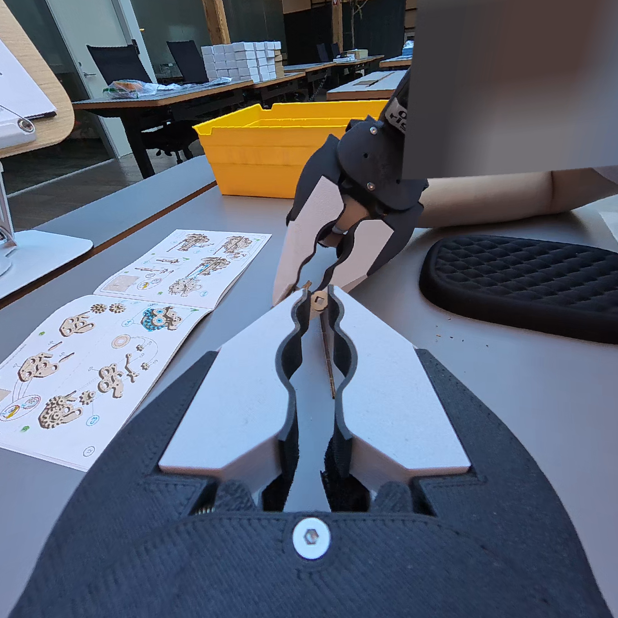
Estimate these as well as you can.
Depth to the spot at (313, 348), please.
A: 250 mm
B: 120 mm
C: 28 mm
D: 57 mm
-> A
distance from camera to the spot at (24, 187)?
A: 2170 mm
B: 3495 mm
C: 5628 mm
-> B
Give me the range from the camera to the spot at (463, 324).
A: 255 mm
B: 454 mm
-> A
